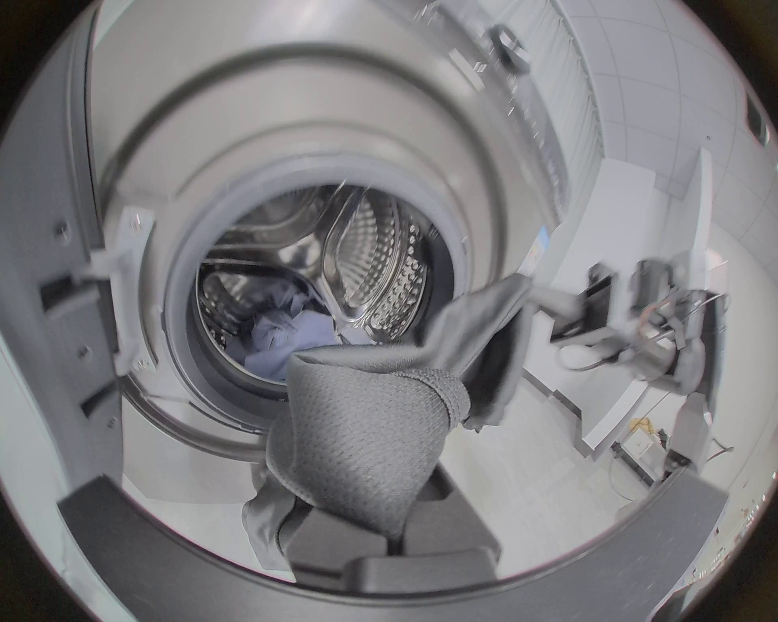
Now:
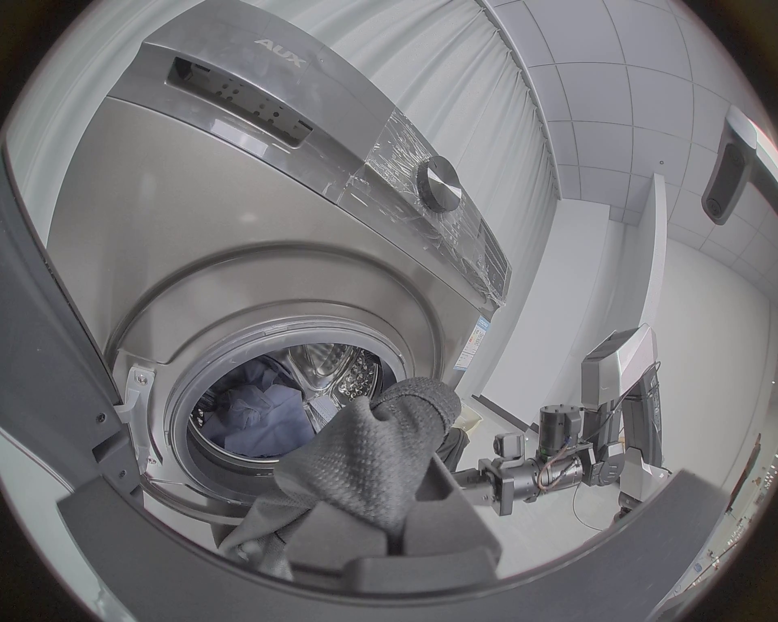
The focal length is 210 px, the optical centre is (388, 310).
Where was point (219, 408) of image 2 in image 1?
[243, 333]
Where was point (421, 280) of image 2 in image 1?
[492, 145]
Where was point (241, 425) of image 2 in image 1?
[265, 347]
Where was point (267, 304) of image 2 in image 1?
[313, 125]
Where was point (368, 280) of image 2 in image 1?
[435, 127]
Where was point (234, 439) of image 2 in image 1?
[256, 358]
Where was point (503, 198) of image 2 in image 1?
hidden
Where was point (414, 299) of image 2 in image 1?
[483, 169]
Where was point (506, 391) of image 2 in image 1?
[534, 352]
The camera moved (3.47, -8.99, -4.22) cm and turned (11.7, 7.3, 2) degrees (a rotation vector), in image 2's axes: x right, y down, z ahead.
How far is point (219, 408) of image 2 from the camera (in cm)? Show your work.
In image 1: (243, 333)
Lens distortion: too large to triangulate
Depth ≈ 36.5 cm
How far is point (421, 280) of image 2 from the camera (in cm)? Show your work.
In image 1: (492, 145)
Lens distortion: too large to triangulate
Depth ≈ 23.7 cm
